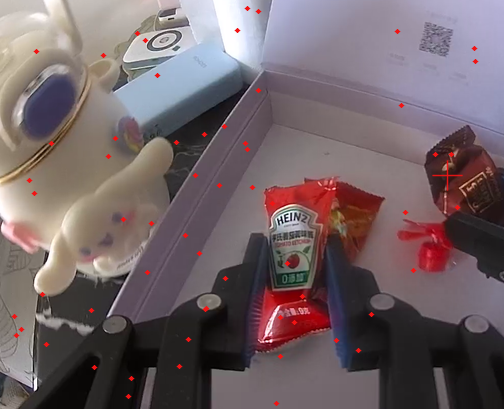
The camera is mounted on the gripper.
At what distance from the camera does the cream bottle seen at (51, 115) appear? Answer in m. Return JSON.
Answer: {"estimate_m": 0.097}
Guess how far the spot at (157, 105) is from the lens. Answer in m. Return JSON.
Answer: {"estimate_m": 0.244}
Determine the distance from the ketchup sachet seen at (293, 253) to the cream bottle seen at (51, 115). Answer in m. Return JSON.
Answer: {"estimate_m": 0.105}
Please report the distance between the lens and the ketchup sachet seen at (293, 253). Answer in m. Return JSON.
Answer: {"estimate_m": 0.117}
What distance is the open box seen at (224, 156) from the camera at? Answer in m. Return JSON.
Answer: {"estimate_m": 0.197}
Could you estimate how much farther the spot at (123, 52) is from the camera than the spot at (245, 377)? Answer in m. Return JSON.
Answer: {"estimate_m": 0.175}
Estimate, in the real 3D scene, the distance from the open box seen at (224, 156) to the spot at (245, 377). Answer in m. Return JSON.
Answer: {"estimate_m": 0.137}
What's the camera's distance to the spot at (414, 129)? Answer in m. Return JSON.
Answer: {"estimate_m": 0.186}
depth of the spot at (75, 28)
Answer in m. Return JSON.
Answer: {"estimate_m": 0.119}
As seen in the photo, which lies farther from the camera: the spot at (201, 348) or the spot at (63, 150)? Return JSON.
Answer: {"estimate": "spot at (63, 150)"}
